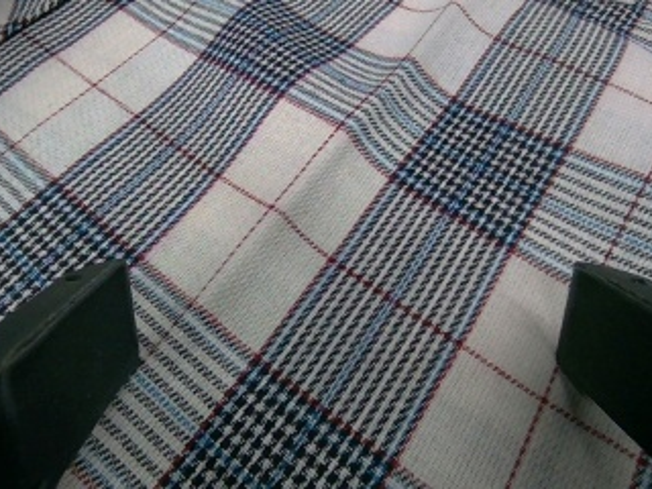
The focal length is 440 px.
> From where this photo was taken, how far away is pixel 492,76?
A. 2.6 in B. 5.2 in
B
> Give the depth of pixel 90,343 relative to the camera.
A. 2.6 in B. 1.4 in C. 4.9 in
A
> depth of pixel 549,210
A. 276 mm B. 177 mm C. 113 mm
C
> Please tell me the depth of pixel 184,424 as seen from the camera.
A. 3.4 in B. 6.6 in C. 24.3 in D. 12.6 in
A
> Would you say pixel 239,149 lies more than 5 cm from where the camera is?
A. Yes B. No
A
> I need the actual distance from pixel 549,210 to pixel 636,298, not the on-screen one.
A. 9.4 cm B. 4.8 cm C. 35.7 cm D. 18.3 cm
B
